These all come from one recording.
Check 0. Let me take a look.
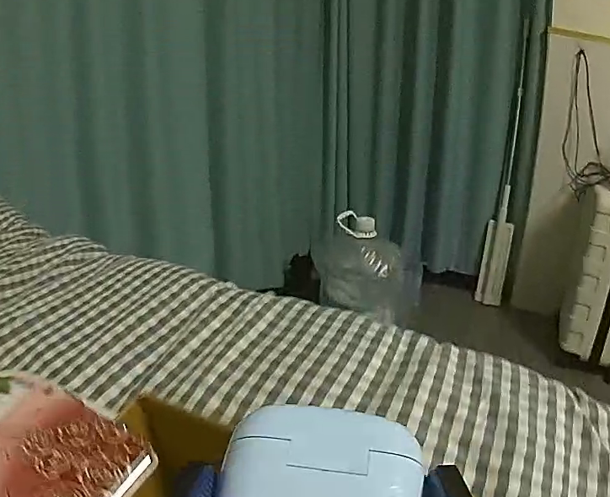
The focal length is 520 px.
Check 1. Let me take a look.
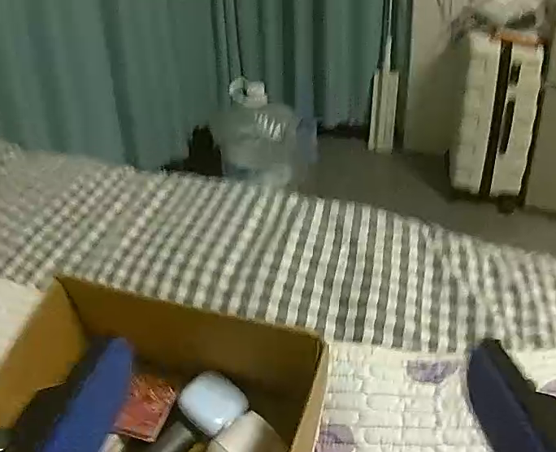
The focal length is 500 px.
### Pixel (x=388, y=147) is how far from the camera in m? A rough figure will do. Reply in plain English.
It's 2.3m away.

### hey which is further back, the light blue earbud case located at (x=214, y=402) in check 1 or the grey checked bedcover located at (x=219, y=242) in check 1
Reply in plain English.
That would be the grey checked bedcover.

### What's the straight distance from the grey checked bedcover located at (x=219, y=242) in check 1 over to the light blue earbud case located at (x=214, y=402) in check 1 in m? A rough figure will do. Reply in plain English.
~0.2m

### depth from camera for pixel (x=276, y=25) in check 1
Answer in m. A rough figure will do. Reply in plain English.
Looks like 2.2m.

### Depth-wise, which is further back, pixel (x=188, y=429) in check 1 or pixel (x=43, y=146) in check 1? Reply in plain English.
That would be pixel (x=43, y=146) in check 1.

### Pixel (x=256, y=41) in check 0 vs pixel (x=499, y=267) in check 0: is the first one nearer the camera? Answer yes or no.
Yes

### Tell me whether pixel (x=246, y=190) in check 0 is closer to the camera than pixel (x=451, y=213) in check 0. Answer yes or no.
Yes

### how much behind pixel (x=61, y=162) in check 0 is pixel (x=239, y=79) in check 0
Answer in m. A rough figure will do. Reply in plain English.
0.5m.

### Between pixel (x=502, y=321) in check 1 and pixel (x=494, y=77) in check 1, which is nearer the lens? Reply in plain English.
It looks like pixel (x=502, y=321) in check 1 is nearer.

